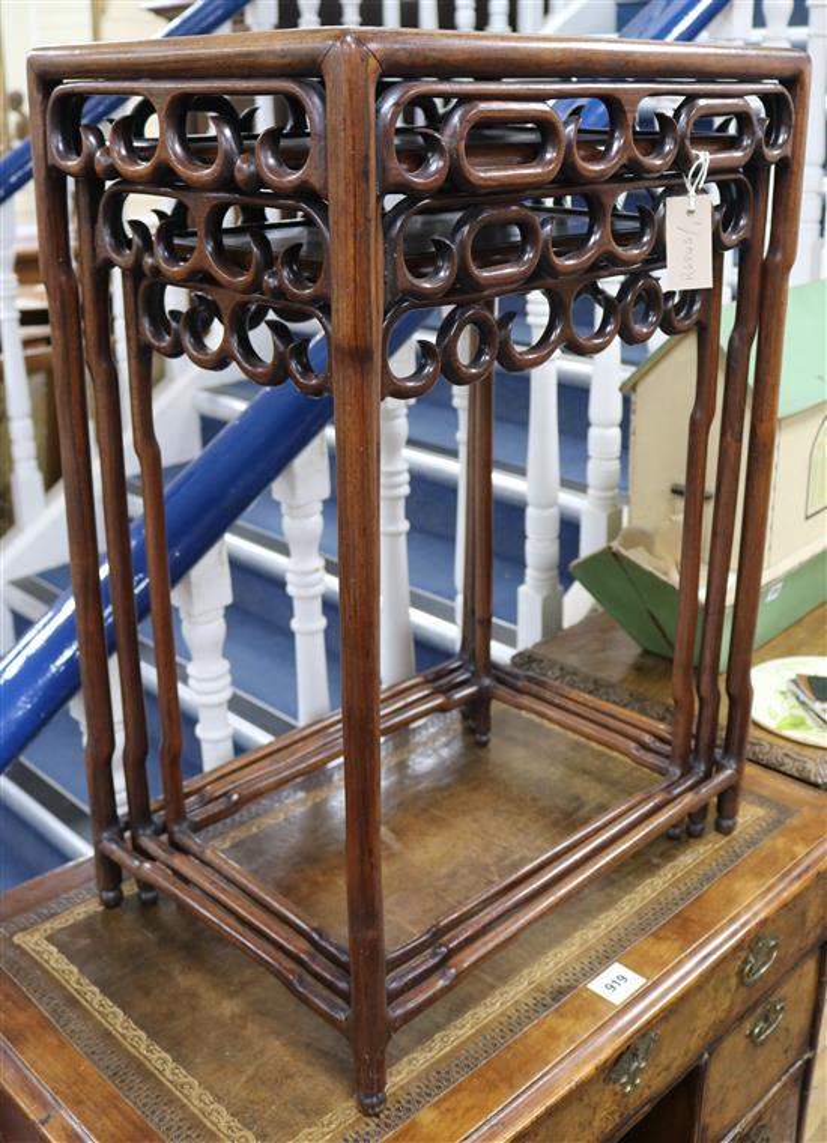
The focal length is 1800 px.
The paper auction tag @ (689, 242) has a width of 3.3 centimeters.
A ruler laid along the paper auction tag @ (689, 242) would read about 6.8 centimeters.
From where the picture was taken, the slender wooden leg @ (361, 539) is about 113.6 centimeters away.
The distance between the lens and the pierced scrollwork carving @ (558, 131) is 115.0 centimeters.
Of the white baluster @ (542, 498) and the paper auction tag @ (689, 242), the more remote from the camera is the white baluster.
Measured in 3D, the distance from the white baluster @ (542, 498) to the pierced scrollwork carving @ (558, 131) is 89.3 centimeters.
